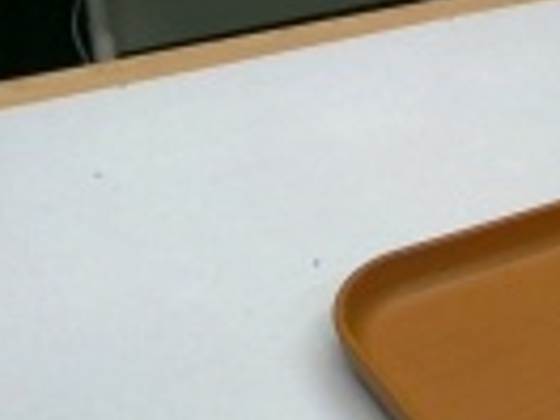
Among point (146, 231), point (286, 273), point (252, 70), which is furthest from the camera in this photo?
point (252, 70)

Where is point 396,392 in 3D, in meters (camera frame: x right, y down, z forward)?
(0.030, 0.046, 0.240)

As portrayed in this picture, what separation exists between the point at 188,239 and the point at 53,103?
16.8 cm

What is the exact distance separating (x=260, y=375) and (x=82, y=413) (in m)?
0.050

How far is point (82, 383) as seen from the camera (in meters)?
0.272

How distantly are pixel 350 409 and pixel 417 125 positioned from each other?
0.627 feet

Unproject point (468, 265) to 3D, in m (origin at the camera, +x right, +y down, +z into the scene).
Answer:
(0.062, 0.018, 0.300)

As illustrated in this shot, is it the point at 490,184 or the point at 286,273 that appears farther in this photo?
the point at 490,184

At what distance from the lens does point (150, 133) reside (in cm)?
43.0

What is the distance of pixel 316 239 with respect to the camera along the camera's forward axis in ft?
1.094

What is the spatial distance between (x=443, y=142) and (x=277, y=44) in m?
0.179

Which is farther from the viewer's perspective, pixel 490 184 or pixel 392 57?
pixel 392 57

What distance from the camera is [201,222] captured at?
1.149 ft

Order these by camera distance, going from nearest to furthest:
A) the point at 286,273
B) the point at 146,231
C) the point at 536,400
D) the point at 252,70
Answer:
the point at 536,400 < the point at 286,273 < the point at 146,231 < the point at 252,70

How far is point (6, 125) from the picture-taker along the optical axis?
0.449 meters

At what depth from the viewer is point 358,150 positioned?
1.295 ft

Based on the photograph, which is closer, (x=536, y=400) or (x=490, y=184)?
(x=536, y=400)

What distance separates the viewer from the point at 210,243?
1.099 feet

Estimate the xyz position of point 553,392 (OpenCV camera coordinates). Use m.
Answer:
(0.074, 0.049, 0.249)

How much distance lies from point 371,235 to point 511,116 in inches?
4.85

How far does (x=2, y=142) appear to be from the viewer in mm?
432

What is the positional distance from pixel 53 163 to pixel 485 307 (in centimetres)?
20.8

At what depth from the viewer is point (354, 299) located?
0.279 m
